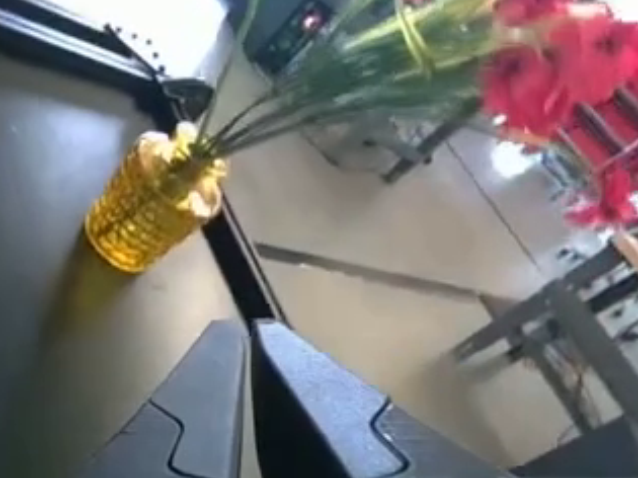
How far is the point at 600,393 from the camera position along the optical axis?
302.7 cm

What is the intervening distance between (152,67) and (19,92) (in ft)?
0.556

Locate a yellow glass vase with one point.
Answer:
(150,209)

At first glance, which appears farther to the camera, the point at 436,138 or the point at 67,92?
the point at 436,138

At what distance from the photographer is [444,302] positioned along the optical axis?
328.4 centimetres

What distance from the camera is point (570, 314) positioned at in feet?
9.192

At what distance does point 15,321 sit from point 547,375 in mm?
3042

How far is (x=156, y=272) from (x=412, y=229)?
3.200 m

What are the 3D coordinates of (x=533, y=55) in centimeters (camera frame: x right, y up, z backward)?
(8.0, 7.0, -27.0)

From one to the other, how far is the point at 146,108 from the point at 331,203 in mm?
2452

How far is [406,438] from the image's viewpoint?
70mm

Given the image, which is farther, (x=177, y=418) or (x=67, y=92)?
(x=67, y=92)

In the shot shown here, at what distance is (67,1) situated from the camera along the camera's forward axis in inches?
23.67

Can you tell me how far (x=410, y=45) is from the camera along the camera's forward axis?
28.8 centimetres

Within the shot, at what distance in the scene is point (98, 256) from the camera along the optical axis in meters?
0.438

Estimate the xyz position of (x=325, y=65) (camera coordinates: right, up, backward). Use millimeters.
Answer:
(2, 91, -354)

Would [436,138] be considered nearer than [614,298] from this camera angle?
No

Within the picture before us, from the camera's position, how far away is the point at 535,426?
10.216ft
